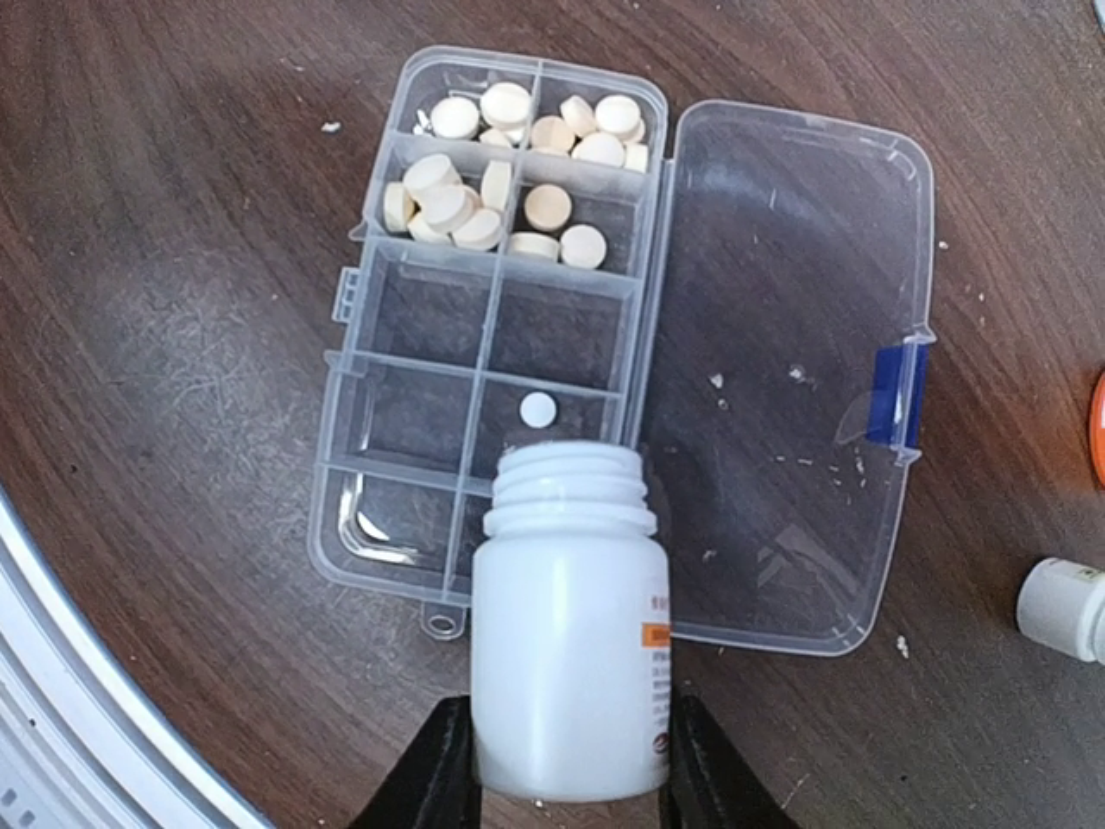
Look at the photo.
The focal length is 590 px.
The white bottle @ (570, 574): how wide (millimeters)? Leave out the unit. 30
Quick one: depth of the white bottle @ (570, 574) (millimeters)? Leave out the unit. 81
